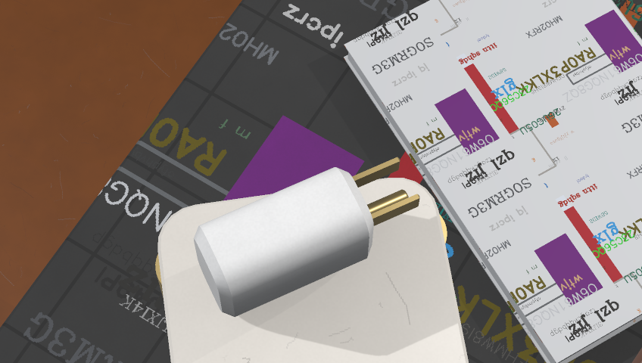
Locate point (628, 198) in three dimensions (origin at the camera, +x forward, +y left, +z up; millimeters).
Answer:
(765, -155, -9)

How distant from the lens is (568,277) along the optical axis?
74.8cm

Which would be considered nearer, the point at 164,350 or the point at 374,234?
the point at 374,234

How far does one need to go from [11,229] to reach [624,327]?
1016mm

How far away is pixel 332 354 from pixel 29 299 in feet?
1.158

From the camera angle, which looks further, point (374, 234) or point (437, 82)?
point (437, 82)

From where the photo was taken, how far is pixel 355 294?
1.462 feet

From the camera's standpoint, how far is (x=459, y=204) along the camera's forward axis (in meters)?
0.763

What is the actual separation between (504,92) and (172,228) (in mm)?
367

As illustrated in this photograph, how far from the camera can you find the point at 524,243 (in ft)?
2.477

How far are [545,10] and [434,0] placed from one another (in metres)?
0.059

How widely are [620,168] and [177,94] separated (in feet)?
0.765

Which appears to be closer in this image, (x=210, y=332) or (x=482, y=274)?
(x=210, y=332)

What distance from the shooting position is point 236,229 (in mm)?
421

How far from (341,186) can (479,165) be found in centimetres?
35.4

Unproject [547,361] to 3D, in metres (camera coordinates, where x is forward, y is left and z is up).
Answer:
(0.745, -0.111, -0.088)

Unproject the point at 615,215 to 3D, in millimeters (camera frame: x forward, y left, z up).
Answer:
(761, -147, -17)

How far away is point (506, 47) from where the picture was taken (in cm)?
79.9

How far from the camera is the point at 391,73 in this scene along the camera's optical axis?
0.792 meters

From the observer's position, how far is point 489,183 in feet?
2.519

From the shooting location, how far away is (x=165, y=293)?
0.446 meters
